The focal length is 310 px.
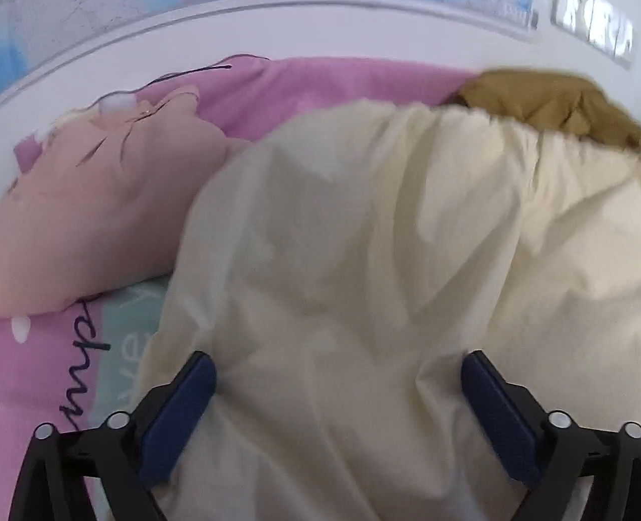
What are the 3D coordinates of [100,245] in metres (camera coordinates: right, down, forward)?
(-0.111, -0.008, 0.127)

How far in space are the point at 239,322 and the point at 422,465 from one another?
78mm

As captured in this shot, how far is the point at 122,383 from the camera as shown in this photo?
11.7 centimetres

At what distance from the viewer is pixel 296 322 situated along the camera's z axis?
0.108 metres

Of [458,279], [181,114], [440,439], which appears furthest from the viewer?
[181,114]

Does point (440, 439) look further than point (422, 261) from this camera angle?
No

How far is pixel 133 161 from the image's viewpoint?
16.8 centimetres

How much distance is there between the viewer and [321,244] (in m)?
0.119

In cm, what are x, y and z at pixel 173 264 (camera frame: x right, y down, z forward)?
(-7.8, 0.2, 15.0)

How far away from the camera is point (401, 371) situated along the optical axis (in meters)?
0.096

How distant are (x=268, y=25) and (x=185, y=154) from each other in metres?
0.182

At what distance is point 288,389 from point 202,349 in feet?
0.116

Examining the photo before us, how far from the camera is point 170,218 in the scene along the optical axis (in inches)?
5.65

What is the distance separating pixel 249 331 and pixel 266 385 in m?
0.020

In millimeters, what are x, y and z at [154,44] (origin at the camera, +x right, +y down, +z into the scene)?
(-173, -223, 226)

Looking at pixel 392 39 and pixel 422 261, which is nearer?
pixel 422 261

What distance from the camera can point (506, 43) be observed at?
0.830 feet

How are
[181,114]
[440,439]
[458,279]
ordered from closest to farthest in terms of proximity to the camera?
[440,439] → [458,279] → [181,114]

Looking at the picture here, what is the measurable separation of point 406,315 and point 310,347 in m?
0.036

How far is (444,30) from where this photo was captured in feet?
0.814

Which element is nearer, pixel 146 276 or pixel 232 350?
pixel 232 350

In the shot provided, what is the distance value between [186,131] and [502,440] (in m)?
0.234

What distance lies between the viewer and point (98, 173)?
161 millimetres
